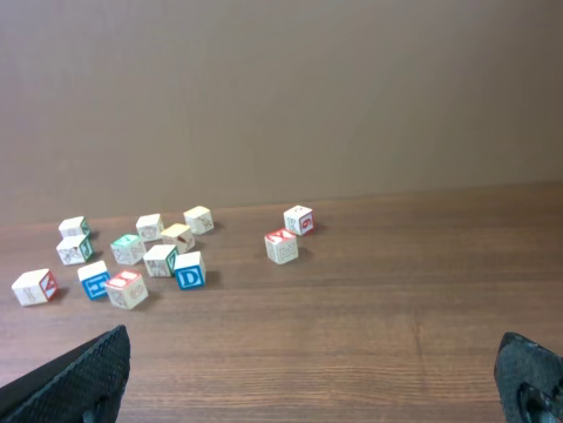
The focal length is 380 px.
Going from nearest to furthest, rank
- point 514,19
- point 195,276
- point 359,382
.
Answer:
point 359,382 → point 195,276 → point 514,19

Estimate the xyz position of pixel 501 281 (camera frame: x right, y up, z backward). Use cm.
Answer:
(22.9, -7.3, -37.6)

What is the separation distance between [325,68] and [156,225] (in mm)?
333

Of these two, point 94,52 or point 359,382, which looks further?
point 94,52

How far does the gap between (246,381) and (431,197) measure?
0.401 metres

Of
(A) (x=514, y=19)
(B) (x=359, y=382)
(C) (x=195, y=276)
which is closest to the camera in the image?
(B) (x=359, y=382)

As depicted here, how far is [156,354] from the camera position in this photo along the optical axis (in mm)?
366

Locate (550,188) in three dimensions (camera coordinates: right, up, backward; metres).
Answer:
(0.413, 0.035, -0.547)

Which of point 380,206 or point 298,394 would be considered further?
point 380,206

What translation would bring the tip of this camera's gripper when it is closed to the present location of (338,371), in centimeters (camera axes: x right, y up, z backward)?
(4.0, -9.8, -21.7)

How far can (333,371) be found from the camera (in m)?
0.313

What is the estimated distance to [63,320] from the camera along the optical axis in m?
0.439

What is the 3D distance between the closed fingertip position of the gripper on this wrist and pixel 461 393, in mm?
242

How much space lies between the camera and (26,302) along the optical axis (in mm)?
475

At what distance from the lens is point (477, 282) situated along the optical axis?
1.246 ft

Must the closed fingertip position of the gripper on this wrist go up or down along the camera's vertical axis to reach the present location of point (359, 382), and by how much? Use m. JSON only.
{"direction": "down", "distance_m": 0.102}

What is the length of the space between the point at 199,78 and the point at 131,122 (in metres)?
0.136

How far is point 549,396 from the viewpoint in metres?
0.070

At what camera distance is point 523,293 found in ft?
1.163

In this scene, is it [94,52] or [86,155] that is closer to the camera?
[94,52]

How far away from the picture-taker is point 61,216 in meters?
0.713

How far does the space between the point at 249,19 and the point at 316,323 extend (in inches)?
16.31

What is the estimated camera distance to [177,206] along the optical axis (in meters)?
0.674

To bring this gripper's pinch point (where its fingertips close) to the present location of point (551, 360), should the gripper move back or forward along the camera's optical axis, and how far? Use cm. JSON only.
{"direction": "back", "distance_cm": 2.3}

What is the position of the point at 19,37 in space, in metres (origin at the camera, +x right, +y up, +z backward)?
(-0.378, 0.253, -0.579)

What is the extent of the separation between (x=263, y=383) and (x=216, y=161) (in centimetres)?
39.5

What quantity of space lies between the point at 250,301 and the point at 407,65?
388 millimetres
